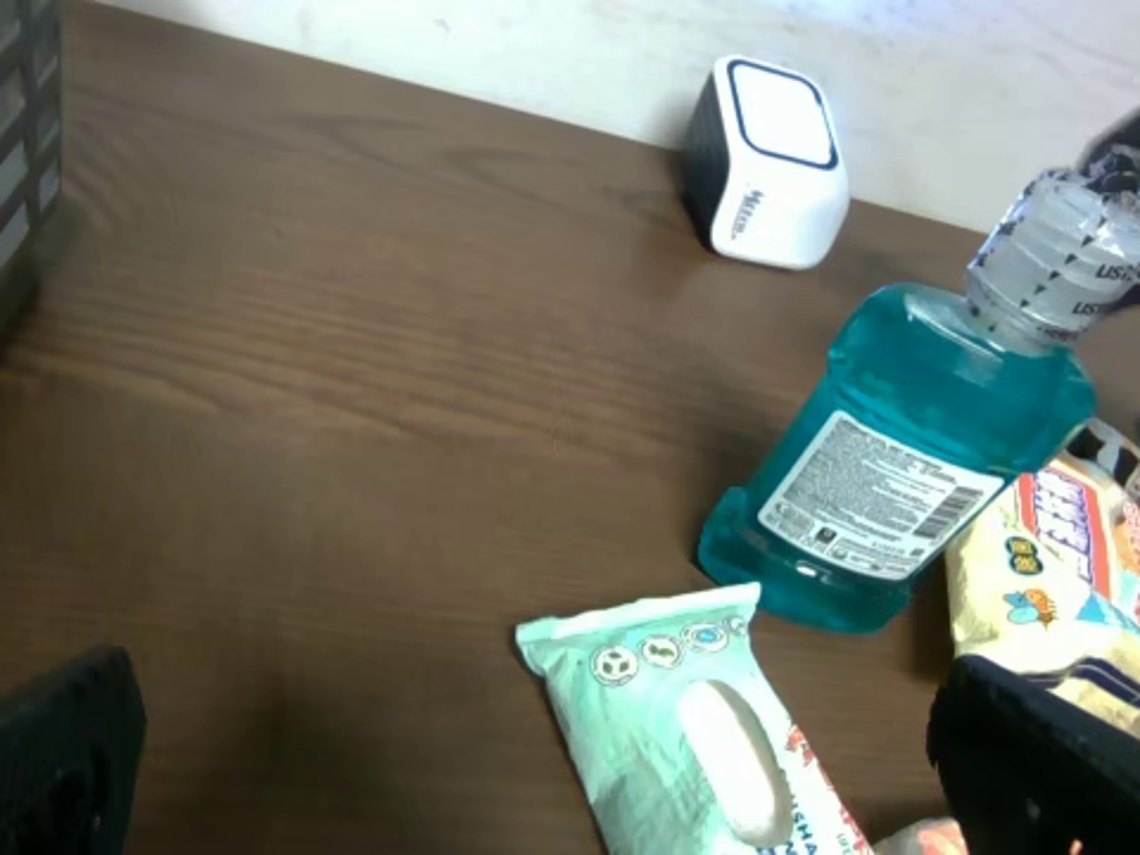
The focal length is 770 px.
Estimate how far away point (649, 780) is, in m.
0.209
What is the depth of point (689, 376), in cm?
39.1
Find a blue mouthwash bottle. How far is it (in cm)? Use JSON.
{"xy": [948, 402], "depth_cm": 22.2}
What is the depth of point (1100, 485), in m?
0.367
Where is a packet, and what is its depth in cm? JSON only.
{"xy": [697, 763], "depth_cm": 20.6}
